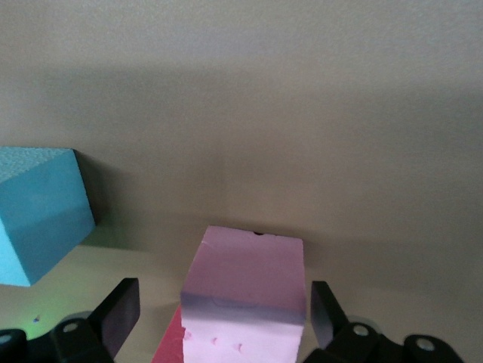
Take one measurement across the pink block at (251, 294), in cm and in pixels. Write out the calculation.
Actual span ≈ 5.9 cm
Edge pixels: (181, 294), (304, 294)
Span in pixels = 304 - 181 = 123 px
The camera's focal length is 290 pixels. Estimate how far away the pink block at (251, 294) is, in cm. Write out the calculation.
Depth = focal length * actual span / span in pixels = 290 * 5.9 / 123 = 13.9 cm
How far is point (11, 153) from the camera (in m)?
0.181
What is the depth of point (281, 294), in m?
0.141
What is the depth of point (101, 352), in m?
0.084
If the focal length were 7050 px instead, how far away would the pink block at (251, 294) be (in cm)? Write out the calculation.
Depth = focal length * actual span / span in pixels = 7050 * 5.9 / 123 = 338.2 cm
